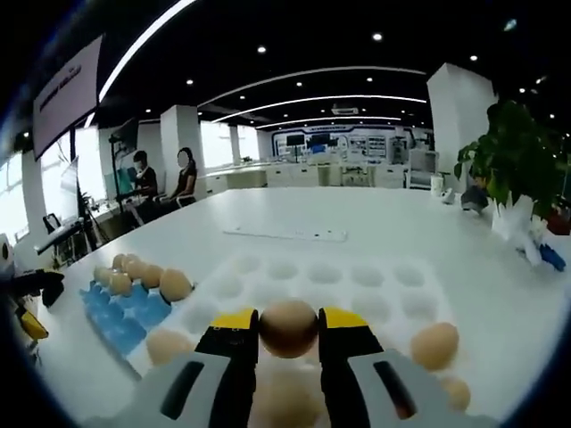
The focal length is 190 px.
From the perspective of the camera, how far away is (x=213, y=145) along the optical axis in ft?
17.771

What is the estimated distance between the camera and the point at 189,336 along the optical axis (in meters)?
0.133

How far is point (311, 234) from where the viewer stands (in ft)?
1.354

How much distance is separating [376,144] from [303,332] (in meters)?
6.855

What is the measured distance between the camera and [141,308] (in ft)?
0.522

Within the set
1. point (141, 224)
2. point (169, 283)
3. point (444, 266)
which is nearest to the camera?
point (169, 283)

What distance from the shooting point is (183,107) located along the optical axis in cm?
343.0

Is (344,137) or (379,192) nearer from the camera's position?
(379,192)

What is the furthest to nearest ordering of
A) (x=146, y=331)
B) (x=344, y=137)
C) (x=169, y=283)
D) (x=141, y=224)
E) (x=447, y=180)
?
(x=344, y=137) > (x=447, y=180) > (x=141, y=224) > (x=169, y=283) > (x=146, y=331)

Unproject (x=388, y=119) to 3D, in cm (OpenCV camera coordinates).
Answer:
(345.1, -353.3, 513.4)

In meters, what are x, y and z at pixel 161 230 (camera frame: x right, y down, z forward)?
(-0.425, 0.031, 0.531)

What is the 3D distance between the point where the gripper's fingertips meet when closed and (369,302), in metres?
0.083

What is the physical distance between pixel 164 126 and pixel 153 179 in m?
2.395

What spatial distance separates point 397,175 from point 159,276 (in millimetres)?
2671

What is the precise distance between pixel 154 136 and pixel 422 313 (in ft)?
19.020

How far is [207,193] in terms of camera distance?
3581mm

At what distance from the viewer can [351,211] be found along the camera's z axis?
1.765ft

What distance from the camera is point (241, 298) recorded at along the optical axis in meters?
0.189

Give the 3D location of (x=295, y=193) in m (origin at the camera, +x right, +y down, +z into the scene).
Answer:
(0.033, -0.128, 0.850)

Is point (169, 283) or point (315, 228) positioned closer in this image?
point (169, 283)

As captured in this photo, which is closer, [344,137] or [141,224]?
[141,224]

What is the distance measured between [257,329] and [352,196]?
69.7 centimetres

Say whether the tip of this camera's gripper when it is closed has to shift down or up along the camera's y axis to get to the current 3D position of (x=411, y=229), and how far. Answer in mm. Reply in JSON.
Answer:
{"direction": "up", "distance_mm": 36}

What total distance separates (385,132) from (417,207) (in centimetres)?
642.2

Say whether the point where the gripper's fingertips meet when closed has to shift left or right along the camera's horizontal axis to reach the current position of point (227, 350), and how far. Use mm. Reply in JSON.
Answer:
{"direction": "left", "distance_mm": 35}

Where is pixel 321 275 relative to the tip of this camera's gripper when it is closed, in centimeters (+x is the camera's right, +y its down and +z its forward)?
(2.9, 1.0, 9.2)

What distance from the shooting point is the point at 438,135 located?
2418mm
